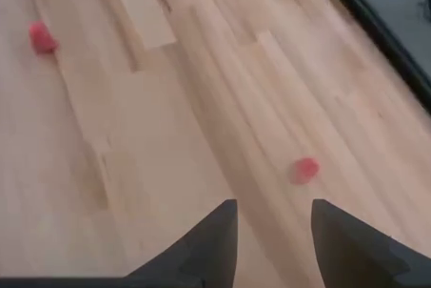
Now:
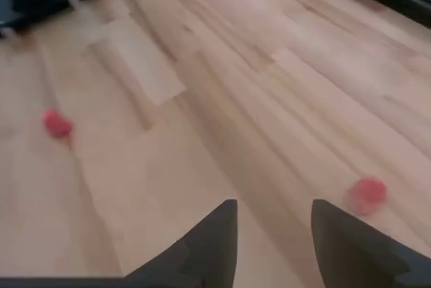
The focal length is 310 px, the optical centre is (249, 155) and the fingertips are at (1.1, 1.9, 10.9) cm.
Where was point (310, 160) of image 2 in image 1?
[270, 135]
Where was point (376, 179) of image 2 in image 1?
[313, 160]
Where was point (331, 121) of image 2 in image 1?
[291, 107]
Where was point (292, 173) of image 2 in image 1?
[255, 141]
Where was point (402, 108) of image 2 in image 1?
[344, 110]
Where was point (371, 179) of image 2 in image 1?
[310, 159]
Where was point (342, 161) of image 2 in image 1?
[293, 141]
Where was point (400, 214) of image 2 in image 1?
[323, 187]
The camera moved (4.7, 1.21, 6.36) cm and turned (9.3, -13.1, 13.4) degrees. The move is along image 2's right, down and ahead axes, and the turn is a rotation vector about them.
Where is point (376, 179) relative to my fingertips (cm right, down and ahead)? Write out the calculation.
In image 1: (313, 160)
Lens distortion: small, but the parallax is too slight for a reliable depth
Depth by eye ~ 22.8 cm
Right of the camera = (x - centre x) * depth / focal length = (376 - 249) * 22.8 / 310 = 9.3 cm
Down from the camera = (y - centre y) * depth / focal length = (179 - 155) * 22.8 / 310 = 1.8 cm
From the fingertips = (right, down, depth) - fingertips = (9.3, 1.8, 22.8) - (1.1, 1.9, 10.9) = (8.2, -0.1, 11.9) cm
Between the fingers? no
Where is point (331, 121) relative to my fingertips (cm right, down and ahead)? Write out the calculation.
In image 1: (291, 107)
Lens distortion: small
Without the rotation = (291, 107) rotated by (-9.3, 13.1, -13.4) degrees = (358, 139)
Shift in x = 358 - 331 = 27 px
Pixels from centre = 358 - 249 = 109 px
Depth = (focal length * move right - pixels from centre * move ahead) / shift = (310 * 4.7 - 109 * 6.36) / 27 = (1457 - 693.24) / 27 = 763.76 / 27 = 28.3 cm
Right of the camera = (x - centre x) * depth / focal length = (331 - 249) * 28.3 / 310 = 7.5 cm
Down from the camera = (y - centre y) * depth / focal length = (121 - 155) * 28.3 / 310 = -3.1 cm
From the fingertips = (right, down, depth) - fingertips = (7.5, -3.1, 28.3) - (1.1, 1.9, 10.9) = (6.4, -5.0, 17.4) cm
Between the fingers? no
